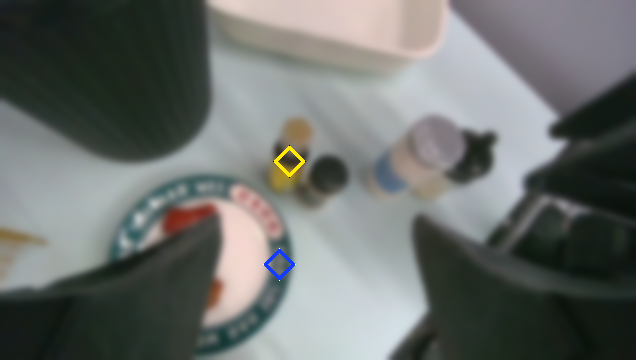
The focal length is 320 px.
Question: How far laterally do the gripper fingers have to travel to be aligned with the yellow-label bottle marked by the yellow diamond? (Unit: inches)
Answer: Left 1 inch.

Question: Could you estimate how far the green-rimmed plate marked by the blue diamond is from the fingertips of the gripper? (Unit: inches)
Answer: 10 inches.

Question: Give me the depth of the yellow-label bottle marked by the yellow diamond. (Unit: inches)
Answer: 13 inches.

